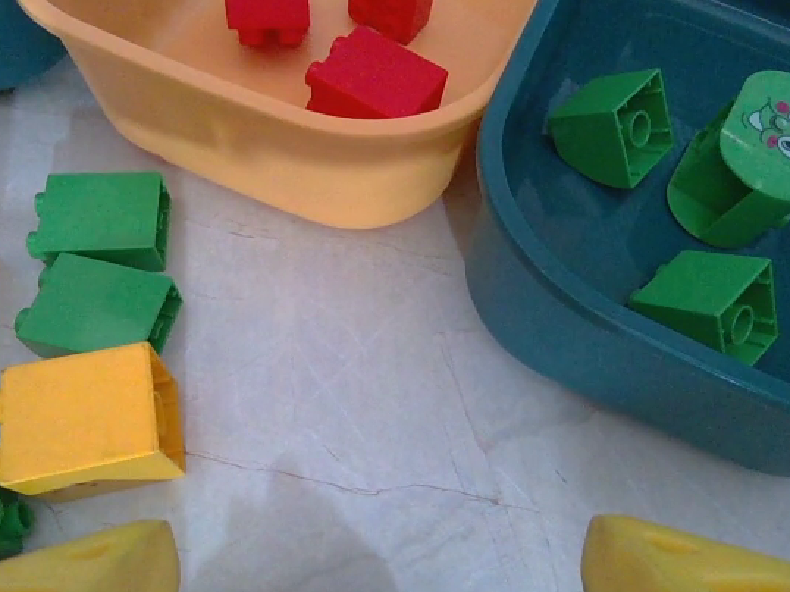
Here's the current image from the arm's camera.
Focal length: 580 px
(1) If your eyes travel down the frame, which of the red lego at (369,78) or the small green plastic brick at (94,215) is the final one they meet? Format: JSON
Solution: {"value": "the small green plastic brick"}
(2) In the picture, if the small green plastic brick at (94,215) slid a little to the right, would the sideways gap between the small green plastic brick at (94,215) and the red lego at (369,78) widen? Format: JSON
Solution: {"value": "no"}
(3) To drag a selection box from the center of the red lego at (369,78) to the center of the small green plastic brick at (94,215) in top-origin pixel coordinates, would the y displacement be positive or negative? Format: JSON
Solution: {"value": "positive"}
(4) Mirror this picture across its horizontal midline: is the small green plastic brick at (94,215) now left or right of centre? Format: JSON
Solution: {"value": "left"}
